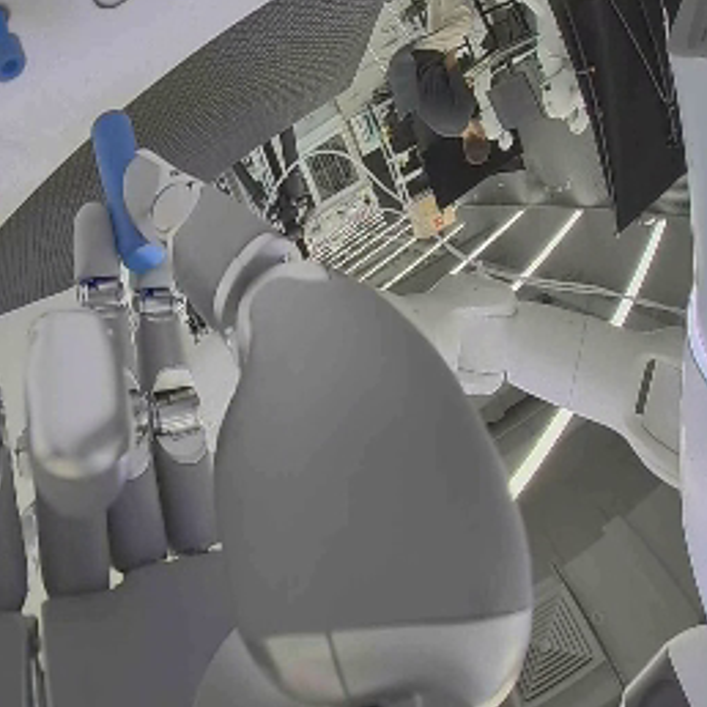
The spot at pixel (505, 365) or the spot at pixel (524, 94), which one's closer? Answer: The spot at pixel (505, 365) is closer.
Estimate depth: the spot at pixel (201, 124). Answer: The spot at pixel (201, 124) sits about 12.5 in away.
I'd like the distance from the camera to the spot at pixel (217, 94). Answer: Somewhere near 11.0 in.
How far is the spot at pixel (354, 1) from where the picture was taken? Answer: 10.7 in.
does the spot at pixel (6, 135) sit closer to the lens than the spot at pixel (516, 28) does Answer: yep
